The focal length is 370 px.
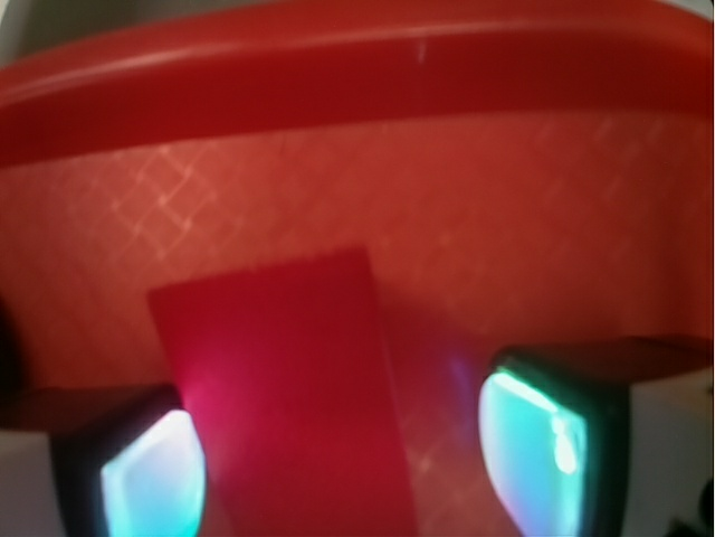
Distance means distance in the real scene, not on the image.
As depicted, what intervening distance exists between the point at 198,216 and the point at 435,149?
5.1 cm

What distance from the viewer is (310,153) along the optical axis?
74 millimetres

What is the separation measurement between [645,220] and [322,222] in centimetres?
6.6

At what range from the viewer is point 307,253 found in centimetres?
7.6

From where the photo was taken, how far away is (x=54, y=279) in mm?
80

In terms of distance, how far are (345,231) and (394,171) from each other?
0.02 metres

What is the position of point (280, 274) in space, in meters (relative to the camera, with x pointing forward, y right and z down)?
(0.076, -0.012, 0.000)

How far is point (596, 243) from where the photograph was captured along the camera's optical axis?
0.07 meters

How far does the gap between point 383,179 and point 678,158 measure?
0.06m

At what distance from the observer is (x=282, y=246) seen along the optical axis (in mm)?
76

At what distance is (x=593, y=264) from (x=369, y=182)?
48 mm

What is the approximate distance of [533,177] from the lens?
73 millimetres

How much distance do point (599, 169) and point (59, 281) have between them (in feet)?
0.39

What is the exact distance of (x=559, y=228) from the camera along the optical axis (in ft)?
0.24

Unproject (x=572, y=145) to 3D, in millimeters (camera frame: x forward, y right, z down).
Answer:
(72, 47, -26)

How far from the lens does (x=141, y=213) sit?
0.258 ft

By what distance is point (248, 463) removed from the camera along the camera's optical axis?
7.6 centimetres

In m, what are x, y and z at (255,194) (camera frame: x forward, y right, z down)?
(0.076, -0.017, -0.016)
